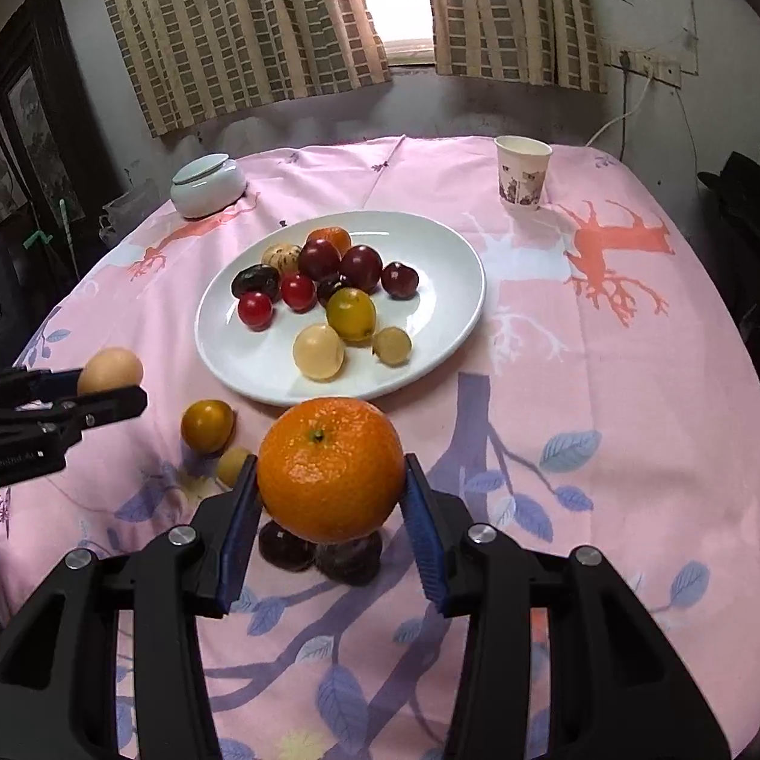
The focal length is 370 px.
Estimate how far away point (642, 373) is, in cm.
20.5
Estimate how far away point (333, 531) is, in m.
0.098
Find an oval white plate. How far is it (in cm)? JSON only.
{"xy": [435, 243], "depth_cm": 33.4}
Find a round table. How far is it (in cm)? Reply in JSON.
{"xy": [639, 351], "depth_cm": 21.6}
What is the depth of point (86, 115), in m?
1.077
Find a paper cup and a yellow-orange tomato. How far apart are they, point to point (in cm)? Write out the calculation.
Paper cup: pixel (522, 171), depth ≈ 34.0 cm
Yellow-orange tomato: pixel (207, 425), depth ≈ 24.7 cm
Offset across the image ≈ 40.6 cm
Depth offset = 34.0 − 24.7 = 9.3 cm
Distance = √(offset across the image² + depth offset²) = √(40.6² + 9.3²) = 41.7 cm
